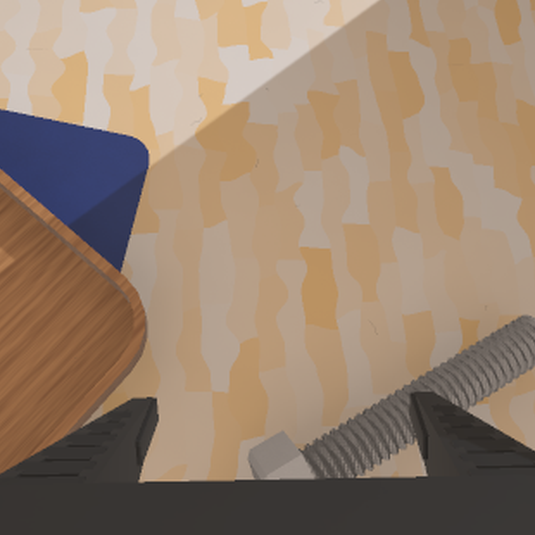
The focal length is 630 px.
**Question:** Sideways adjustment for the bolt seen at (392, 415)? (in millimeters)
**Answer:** About 38 mm right, I think.

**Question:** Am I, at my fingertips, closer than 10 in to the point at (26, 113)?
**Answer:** yes

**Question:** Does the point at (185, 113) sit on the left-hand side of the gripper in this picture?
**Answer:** yes

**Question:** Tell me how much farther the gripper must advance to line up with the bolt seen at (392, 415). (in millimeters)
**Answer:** It's 84 mm.

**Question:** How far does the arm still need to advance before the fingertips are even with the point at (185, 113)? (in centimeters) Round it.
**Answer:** About 17 cm.

